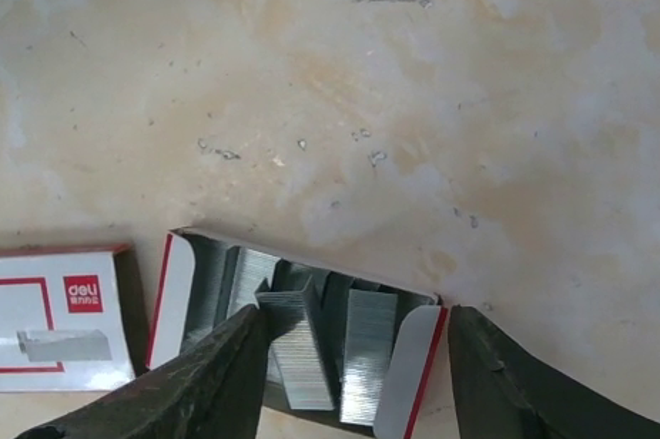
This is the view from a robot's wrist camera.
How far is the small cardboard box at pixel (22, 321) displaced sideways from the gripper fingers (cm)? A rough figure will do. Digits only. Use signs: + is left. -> 9
